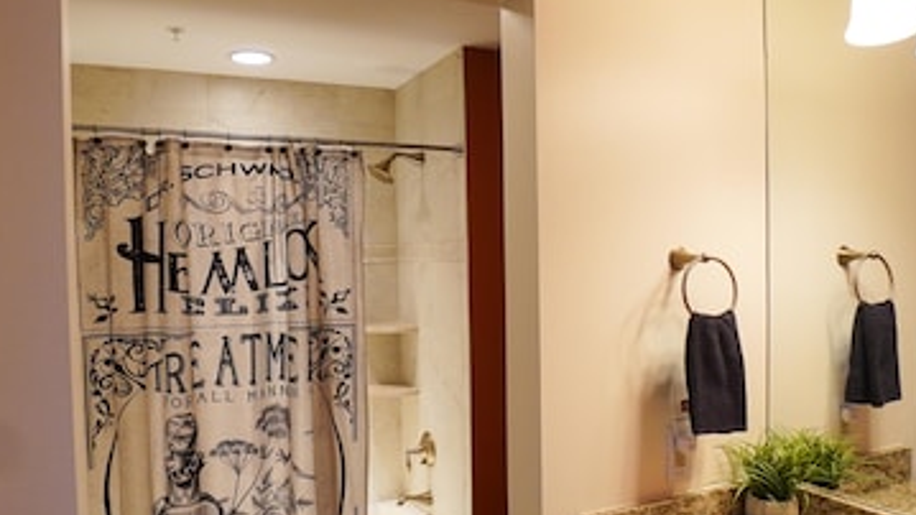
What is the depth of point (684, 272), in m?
1.615
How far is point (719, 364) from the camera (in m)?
1.557
